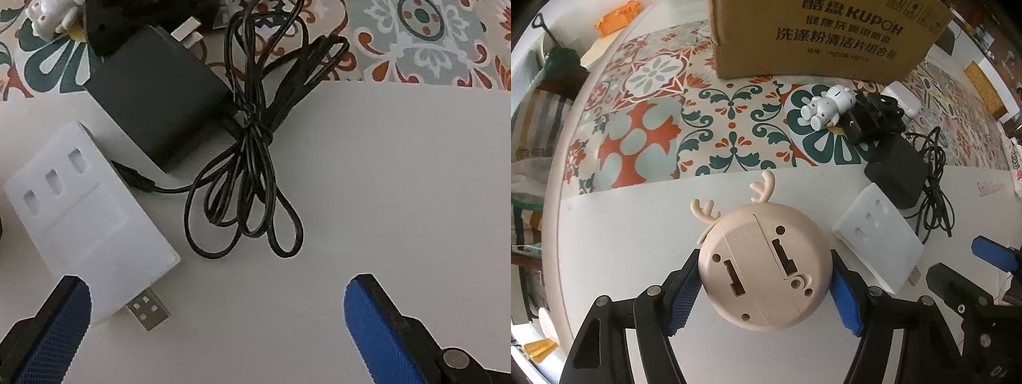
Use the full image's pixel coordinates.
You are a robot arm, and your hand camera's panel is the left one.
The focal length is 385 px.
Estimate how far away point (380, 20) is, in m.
0.179
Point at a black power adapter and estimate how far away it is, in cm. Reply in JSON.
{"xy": [162, 96], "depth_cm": 14.4}
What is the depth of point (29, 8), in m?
0.169
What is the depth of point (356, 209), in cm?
16.0
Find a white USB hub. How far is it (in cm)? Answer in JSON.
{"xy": [86, 214], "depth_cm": 14.7}
